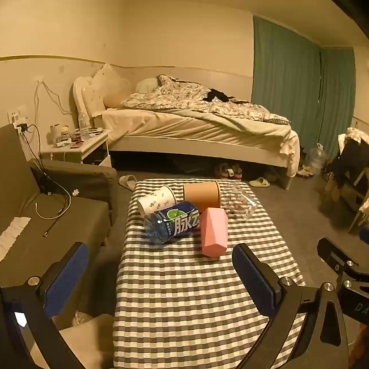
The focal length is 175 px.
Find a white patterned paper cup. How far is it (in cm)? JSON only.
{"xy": [156, 199], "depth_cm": 41.0}
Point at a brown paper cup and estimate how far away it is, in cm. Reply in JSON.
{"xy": [202, 195], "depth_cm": 41.4}
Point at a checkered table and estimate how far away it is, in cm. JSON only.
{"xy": [195, 298], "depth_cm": 26.9}
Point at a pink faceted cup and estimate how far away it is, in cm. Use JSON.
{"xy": [214, 231], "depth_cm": 33.4}
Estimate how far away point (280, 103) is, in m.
2.28
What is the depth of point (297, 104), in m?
2.17
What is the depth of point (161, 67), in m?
2.28
